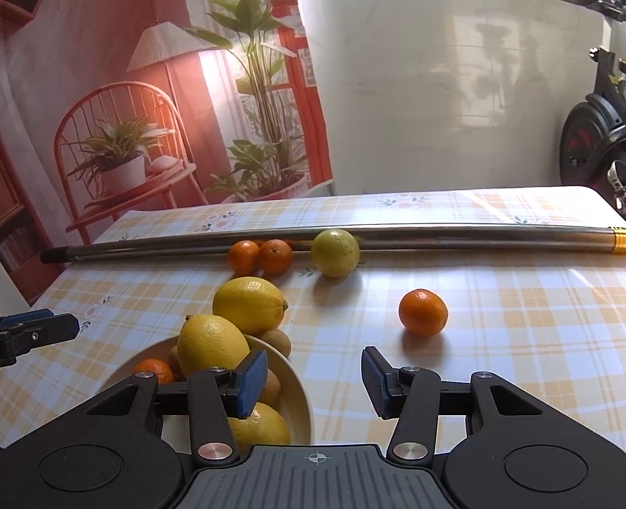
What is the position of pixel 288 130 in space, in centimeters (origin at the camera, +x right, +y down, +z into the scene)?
(-8.6, -43.5, 111.3)

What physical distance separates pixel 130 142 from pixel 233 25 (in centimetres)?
48.6

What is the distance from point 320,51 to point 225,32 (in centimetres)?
46.5

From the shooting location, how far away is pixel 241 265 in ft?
1.175

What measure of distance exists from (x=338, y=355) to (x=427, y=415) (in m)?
0.194

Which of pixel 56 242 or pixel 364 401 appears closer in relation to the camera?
pixel 364 401

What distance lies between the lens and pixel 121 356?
11.76 inches

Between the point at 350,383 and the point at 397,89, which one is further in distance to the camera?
the point at 397,89

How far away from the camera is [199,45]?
2.719 ft

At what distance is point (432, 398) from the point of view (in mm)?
77

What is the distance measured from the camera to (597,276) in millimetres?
250

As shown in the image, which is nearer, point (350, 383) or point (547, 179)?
point (350, 383)

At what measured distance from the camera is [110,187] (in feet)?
2.846

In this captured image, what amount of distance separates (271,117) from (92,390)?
100.6 cm

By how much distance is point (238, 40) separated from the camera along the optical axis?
886 millimetres

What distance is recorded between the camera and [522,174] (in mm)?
1259

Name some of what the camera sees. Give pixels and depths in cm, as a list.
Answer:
- checked tablecloth (529, 321): 23.6 cm
- metal pole (418, 235): 33.4 cm
- yellow-green citrus (334, 252): 31.5 cm
- lone mandarin (423, 312): 24.0 cm
- yellow citrus (258, 426): 17.0 cm
- big lemon (212, 344): 21.6 cm

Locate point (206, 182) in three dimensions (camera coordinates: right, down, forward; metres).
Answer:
(-0.350, -0.243, 1.046)
